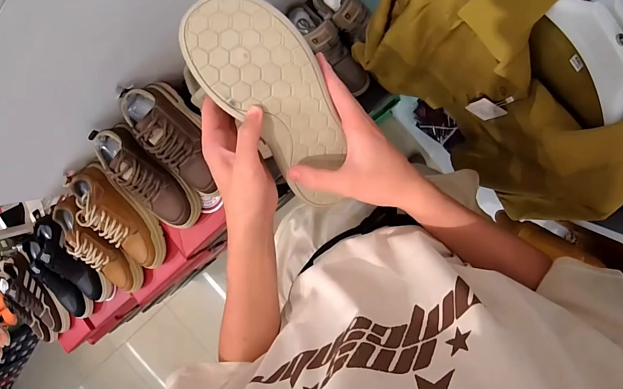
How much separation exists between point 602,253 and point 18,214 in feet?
5.321

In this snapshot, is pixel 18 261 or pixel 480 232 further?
pixel 18 261

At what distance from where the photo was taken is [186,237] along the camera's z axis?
28.74 inches

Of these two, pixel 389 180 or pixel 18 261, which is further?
pixel 18 261

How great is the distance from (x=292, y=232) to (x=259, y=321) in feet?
0.736

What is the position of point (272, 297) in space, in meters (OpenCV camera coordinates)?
(-0.049, 0.128, 0.441)

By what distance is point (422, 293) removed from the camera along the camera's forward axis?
0.318 meters

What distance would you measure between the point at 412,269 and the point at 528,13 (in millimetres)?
271

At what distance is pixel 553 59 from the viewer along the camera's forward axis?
1.013 feet

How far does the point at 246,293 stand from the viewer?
41.4 centimetres

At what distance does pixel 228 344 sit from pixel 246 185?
22.6 cm

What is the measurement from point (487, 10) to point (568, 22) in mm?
93

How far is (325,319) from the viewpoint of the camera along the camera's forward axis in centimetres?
35.4

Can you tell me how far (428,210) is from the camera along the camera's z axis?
0.377 meters

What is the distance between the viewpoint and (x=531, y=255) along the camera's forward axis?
0.371 m

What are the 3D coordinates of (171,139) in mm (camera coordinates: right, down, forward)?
(-250, -98, 618)

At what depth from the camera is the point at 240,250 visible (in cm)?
39.4

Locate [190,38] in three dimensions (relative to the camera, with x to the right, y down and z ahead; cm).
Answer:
(-11.9, -15.3, 32.2)

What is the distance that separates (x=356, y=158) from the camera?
37.0 cm

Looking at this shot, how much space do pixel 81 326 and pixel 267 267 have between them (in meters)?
0.779
